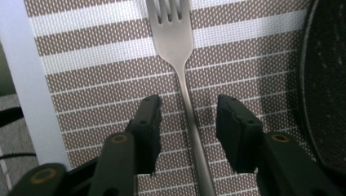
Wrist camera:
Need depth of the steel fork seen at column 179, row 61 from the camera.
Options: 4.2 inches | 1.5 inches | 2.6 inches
4.2 inches
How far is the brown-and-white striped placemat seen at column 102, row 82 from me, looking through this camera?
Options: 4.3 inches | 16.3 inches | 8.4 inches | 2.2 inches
4.3 inches
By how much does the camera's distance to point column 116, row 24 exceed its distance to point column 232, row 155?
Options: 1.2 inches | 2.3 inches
1.2 inches
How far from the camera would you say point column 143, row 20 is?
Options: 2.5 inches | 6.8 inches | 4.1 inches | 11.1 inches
4.1 inches
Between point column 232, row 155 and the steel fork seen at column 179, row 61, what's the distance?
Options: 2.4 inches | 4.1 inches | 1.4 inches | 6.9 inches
2.4 inches
